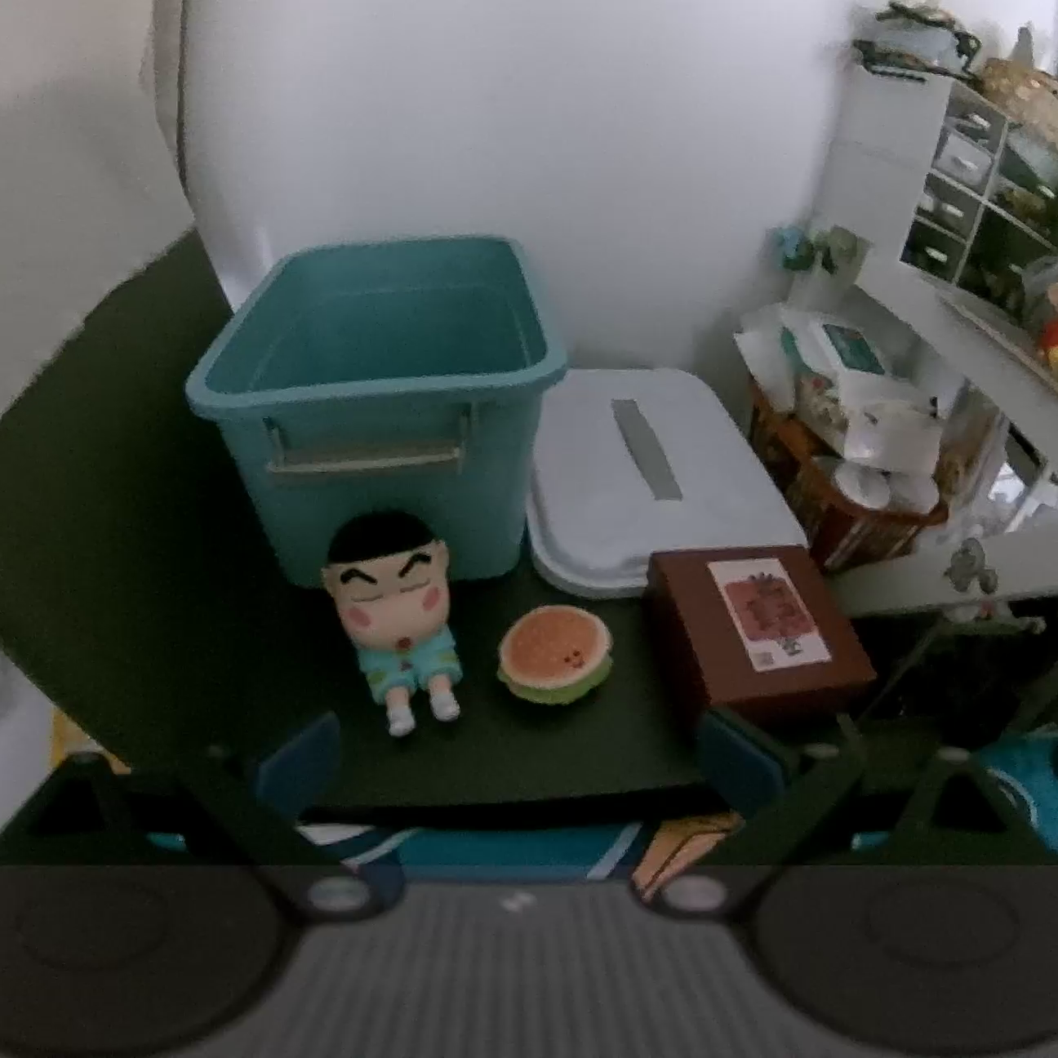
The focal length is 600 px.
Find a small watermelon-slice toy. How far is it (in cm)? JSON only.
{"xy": [556, 654], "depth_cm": 30.5}
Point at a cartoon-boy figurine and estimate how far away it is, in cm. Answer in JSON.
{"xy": [384, 576], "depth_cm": 27.6}
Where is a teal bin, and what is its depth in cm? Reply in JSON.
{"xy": [442, 411], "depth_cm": 27.1}
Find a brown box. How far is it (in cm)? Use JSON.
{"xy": [751, 636], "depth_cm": 30.1}
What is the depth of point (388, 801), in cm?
27.4
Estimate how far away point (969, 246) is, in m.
0.355
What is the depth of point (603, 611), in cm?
36.7
